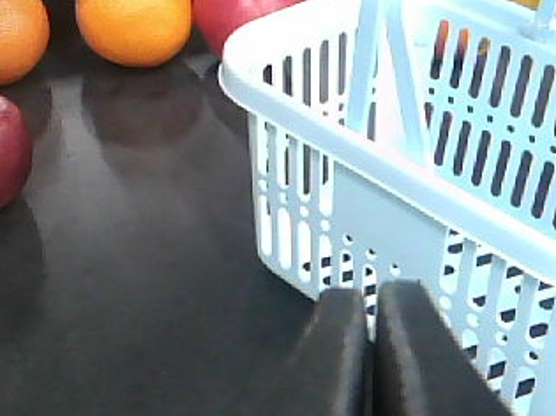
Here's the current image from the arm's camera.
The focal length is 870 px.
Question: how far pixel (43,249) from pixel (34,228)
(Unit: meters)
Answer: Approximately 0.023 m.

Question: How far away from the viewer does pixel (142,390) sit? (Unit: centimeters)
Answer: Approximately 48.9 cm.

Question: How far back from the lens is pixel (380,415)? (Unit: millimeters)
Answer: Approximately 101 mm.

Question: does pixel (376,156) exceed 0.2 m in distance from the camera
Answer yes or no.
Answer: Yes.

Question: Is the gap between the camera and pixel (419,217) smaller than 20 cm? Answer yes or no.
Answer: No.

